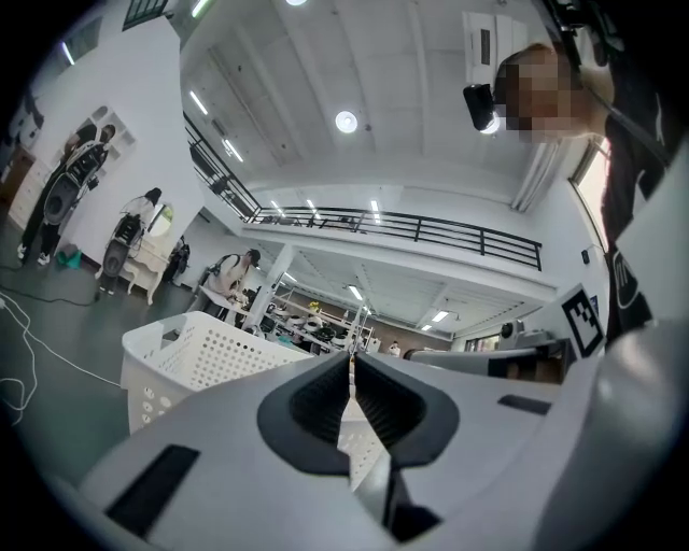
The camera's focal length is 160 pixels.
What distance is there between pixel 402,216 and the basket at 206,349 in cm? Answer in JSON.
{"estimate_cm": 364}
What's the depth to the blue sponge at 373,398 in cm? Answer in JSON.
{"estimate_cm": null}
How do pixel 346,127 and pixel 336,139 compare, which is closer to the camera? Answer in JSON.
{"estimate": "pixel 346,127"}
